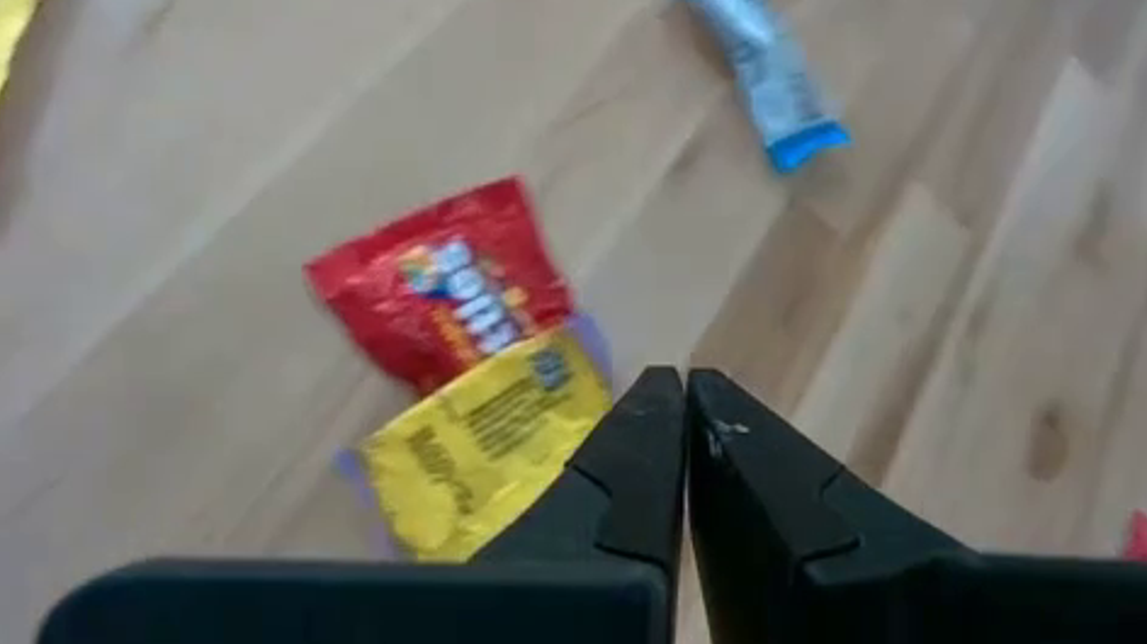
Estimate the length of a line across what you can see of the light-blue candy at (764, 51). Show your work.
True size ≈ 2.4 cm
Endpoints: (733, 69), (791, 38)
Size in the image = √((791 - 733)² + (69 - 38)²) = 66 px
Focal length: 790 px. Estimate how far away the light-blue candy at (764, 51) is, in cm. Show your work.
Distance = focal length · true size / size in the image = 790 · 2.4 / 66 = 28.7 cm
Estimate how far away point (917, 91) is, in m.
0.350
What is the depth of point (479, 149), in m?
0.256
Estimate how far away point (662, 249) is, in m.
0.273
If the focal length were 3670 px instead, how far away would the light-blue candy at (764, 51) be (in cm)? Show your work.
Distance = focal length · true size / size in the image = 3670 · 2.4 / 66 = 133.5 cm
